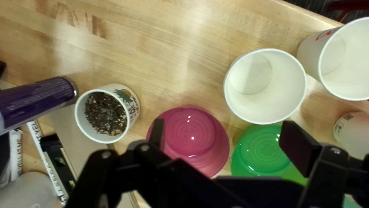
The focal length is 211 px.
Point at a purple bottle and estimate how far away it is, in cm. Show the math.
Pixel: (36, 98)
Endpoints: (26, 84), (40, 116)
Span in the image = √((40 − 26)² + (116 − 84)²) = 35 px
Actual span ≈ 4.6 cm
Distance from the camera = focal length × actual span / span in the image = 211 × 4.6 / 35 = 27.7 cm
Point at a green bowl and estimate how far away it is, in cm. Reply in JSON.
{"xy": [262, 152], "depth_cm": 33.2}
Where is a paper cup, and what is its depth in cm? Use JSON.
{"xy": [268, 86], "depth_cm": 28.8}
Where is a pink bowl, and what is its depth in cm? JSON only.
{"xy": [190, 134], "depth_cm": 34.0}
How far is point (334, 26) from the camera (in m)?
0.272
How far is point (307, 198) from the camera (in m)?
0.073
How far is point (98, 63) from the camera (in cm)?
34.0
